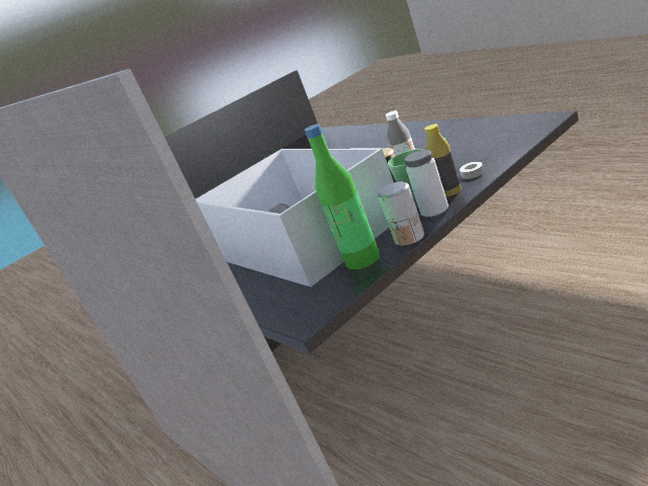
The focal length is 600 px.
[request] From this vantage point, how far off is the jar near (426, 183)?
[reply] 4.2 ft
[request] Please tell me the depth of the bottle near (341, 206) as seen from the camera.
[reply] 3.8 ft
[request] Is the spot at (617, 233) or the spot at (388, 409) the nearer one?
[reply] the spot at (388, 409)
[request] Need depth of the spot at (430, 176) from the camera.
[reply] 4.2 ft
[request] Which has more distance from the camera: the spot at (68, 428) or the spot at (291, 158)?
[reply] the spot at (68, 428)
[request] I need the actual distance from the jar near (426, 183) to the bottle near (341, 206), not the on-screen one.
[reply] 0.7 ft
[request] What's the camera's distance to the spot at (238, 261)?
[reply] 4.8 ft
